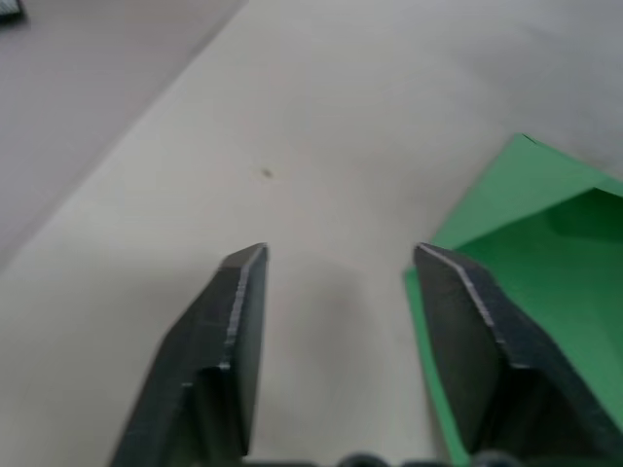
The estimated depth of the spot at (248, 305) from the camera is 7.0cm.
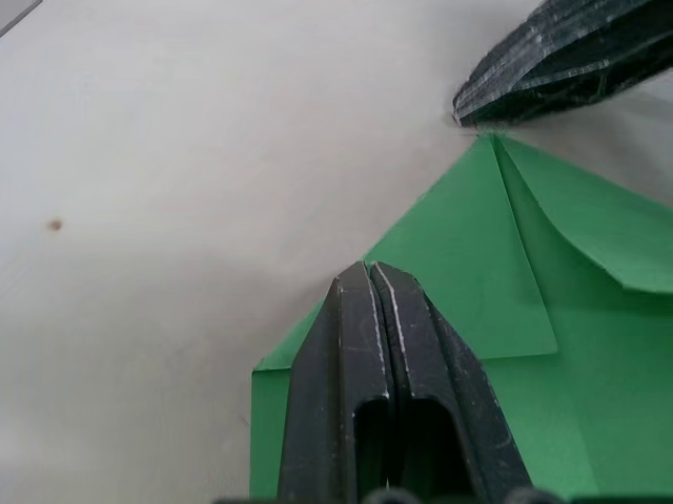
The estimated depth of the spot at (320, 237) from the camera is 11.6cm.
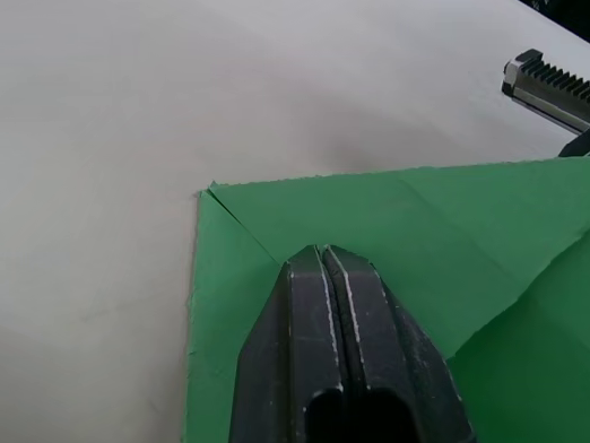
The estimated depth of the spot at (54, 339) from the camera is 9.4cm.
